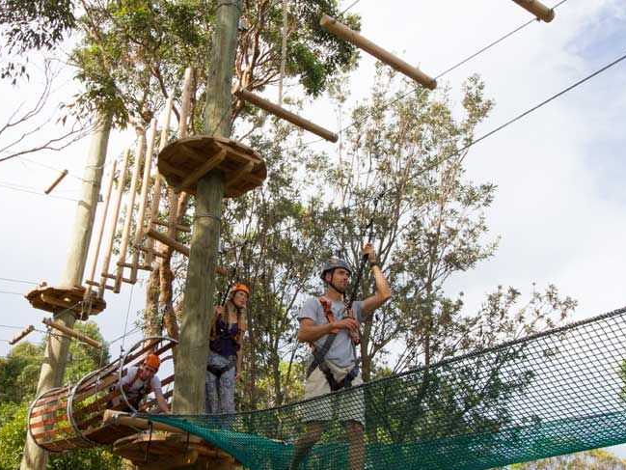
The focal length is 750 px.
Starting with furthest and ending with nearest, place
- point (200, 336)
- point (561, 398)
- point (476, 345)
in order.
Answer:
point (476, 345) → point (200, 336) → point (561, 398)

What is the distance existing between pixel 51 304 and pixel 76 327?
47.1ft

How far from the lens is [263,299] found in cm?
1040

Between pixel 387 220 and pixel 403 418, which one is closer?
pixel 403 418

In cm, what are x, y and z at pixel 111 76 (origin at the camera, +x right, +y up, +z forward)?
(-255, 200, 948)

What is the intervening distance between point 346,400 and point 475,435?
0.53 metres

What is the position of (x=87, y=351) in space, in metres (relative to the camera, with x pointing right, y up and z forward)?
(-5.90, -3.05, 19.56)

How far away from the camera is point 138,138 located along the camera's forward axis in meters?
7.03

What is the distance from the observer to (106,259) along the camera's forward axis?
6658 mm

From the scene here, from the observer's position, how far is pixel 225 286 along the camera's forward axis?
33.1 ft

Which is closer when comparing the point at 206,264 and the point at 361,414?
the point at 361,414

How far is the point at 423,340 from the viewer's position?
396 inches

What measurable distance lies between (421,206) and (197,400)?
23.0ft

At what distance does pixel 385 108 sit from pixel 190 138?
21.9ft

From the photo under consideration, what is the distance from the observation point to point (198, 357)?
176 inches

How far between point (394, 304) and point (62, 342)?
14.5 ft

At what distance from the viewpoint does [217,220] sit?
4.84 meters

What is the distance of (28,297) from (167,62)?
3975mm

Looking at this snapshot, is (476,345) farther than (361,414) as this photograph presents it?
Yes

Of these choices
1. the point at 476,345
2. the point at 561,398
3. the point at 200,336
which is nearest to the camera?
the point at 561,398

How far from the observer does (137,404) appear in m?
5.01

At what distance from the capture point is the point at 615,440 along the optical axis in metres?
2.88

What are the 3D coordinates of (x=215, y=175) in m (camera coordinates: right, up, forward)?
(-0.64, 0.39, 4.92)
